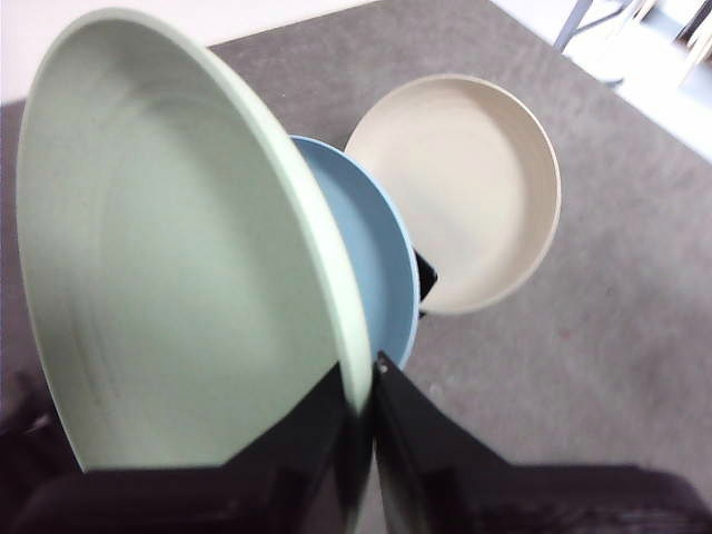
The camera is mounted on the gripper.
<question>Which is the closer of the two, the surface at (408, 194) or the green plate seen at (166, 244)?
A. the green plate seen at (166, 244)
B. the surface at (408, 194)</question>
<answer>A. the green plate seen at (166, 244)</answer>
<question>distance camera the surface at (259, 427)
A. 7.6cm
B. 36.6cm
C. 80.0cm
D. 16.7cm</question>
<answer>D. 16.7cm</answer>
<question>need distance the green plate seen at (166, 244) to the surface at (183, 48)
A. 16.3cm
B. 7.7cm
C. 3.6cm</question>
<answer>B. 7.7cm</answer>
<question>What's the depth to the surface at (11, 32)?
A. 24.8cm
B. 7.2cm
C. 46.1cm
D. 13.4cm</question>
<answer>C. 46.1cm</answer>
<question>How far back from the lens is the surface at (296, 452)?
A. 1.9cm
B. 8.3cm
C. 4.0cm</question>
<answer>B. 8.3cm</answer>
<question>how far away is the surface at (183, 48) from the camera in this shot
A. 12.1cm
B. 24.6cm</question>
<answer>A. 12.1cm</answer>
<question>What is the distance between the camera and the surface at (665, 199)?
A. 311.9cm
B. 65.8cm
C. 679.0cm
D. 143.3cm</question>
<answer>B. 65.8cm</answer>
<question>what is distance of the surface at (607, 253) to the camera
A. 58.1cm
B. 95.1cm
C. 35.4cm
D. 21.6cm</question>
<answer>A. 58.1cm</answer>
